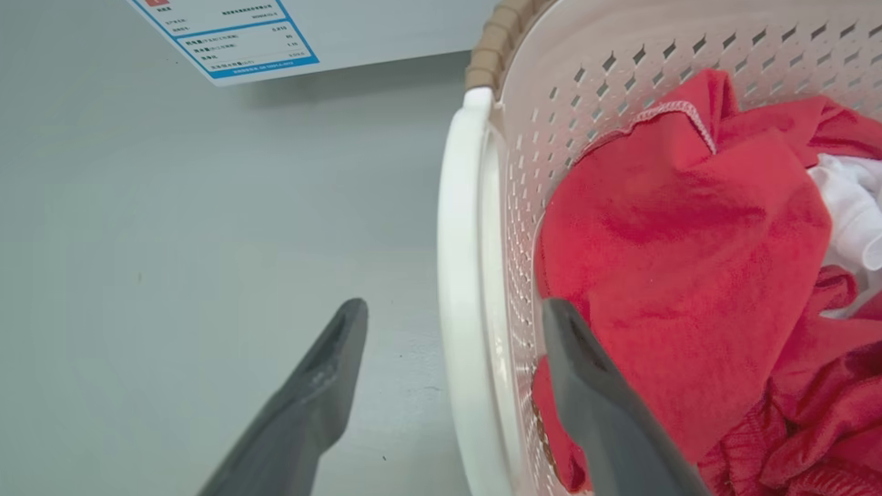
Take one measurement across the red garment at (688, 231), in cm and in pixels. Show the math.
Real span ≈ 10.9 cm
Endpoints: (577, 162), (803, 303)
Apparent span = √((803 - 577)² + (303 - 162)²) = 266 px
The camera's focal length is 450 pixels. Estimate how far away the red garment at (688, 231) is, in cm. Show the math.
Distance from the camera = focal length · real span / apparent span = 450 · 10.9 / 266 = 18.4 cm
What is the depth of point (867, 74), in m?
0.187
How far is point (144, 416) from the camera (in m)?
0.296
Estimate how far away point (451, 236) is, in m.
0.109
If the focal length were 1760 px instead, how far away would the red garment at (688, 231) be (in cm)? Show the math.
Distance from the camera = focal length · real span / apparent span = 1760 · 10.9 / 266 = 72.1 cm
